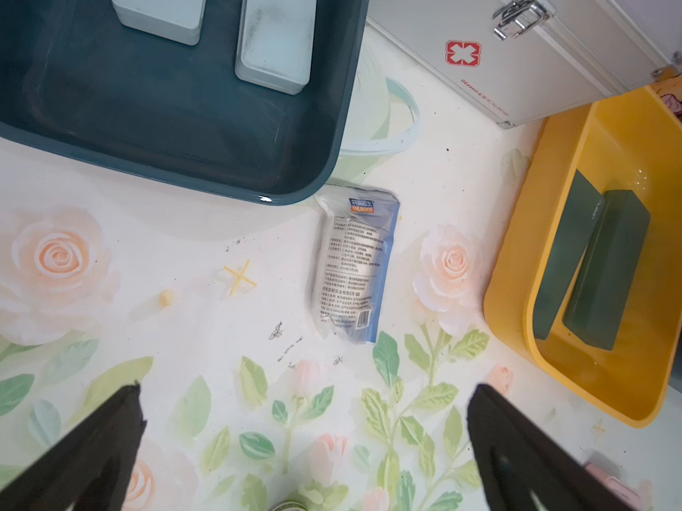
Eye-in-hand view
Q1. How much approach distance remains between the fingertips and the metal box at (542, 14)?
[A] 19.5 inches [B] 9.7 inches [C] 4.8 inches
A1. B

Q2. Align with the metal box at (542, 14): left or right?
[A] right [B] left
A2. A

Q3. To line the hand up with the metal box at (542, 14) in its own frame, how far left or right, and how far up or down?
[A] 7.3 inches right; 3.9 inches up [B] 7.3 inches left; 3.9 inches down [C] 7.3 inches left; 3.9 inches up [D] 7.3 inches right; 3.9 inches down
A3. A

